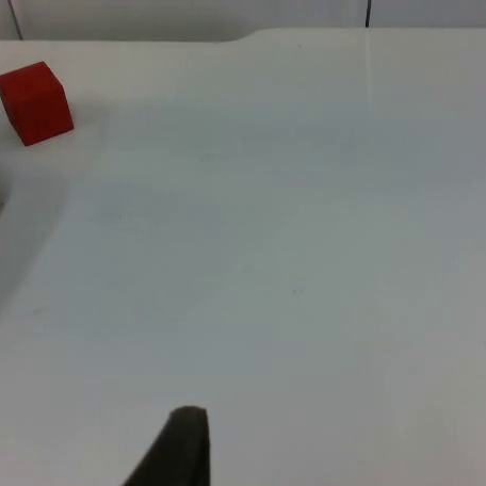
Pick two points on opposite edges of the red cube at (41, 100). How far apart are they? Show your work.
Actual size ≈ 5.3 cm
Edge pixels: (7, 113), (64, 92)
Size in the image = √((64 − 7)² + (113 − 92)²) = 61 px
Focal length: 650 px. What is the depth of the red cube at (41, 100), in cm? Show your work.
Distance from the camera = focal length × actual size / size in the image = 650 × 5.3 / 61 = 56.5 cm
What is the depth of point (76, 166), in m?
0.588
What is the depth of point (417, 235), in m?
0.521
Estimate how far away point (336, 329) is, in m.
0.463
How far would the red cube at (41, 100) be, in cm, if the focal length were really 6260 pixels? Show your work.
Distance from the camera = focal length × actual size / size in the image = 6260 × 5.3 / 61 = 543.9 cm
